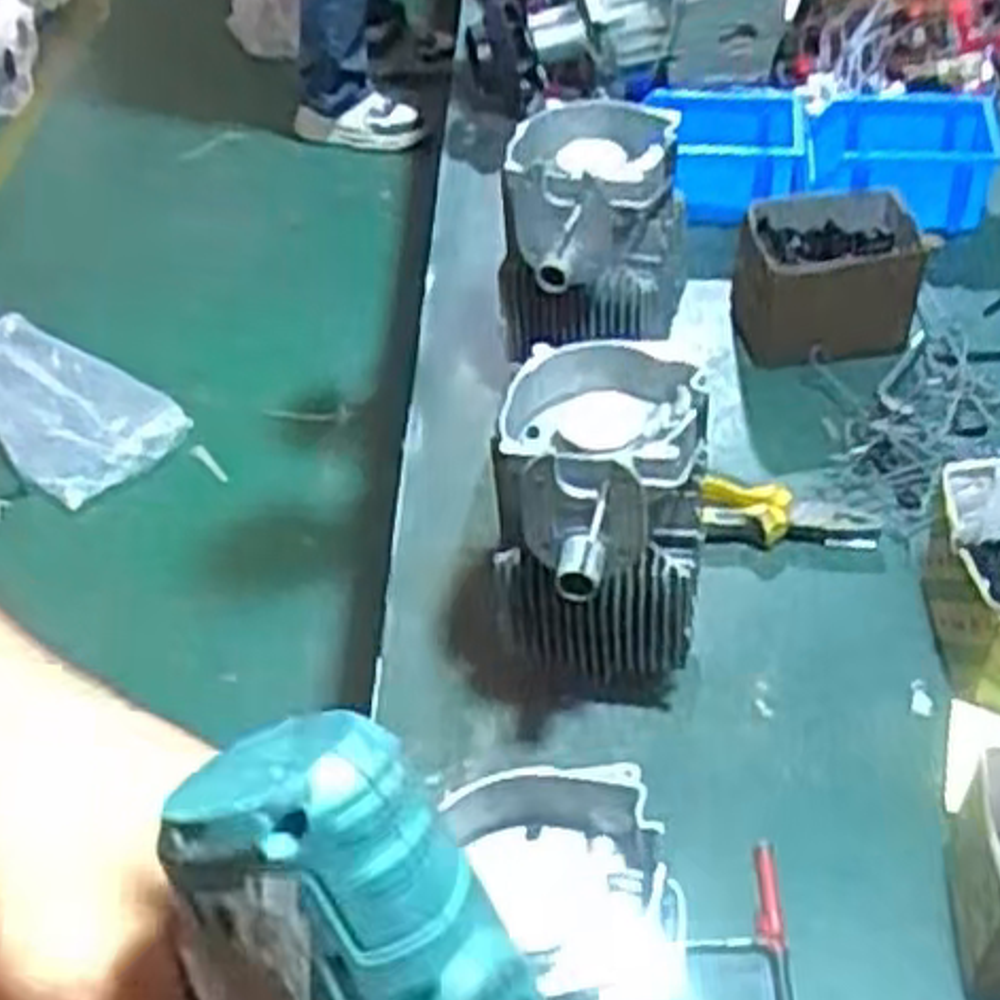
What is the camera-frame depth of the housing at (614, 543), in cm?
84.7
